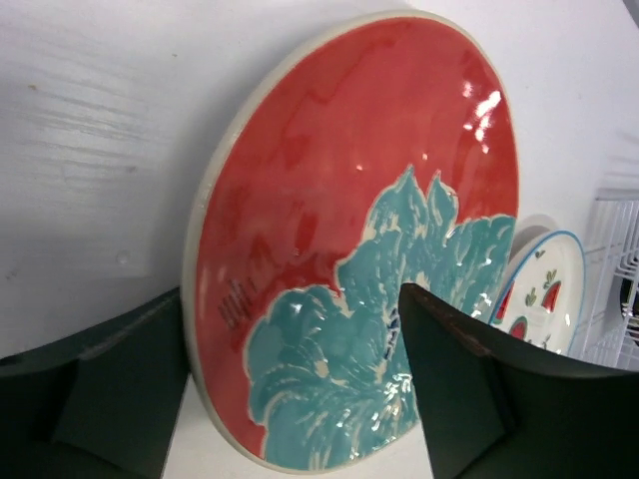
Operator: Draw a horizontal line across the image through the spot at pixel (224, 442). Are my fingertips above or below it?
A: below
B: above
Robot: B
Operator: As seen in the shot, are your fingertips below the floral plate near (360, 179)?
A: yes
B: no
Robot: A
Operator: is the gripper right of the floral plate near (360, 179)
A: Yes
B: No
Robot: B
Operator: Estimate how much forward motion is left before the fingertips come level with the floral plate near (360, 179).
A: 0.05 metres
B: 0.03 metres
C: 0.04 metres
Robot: A
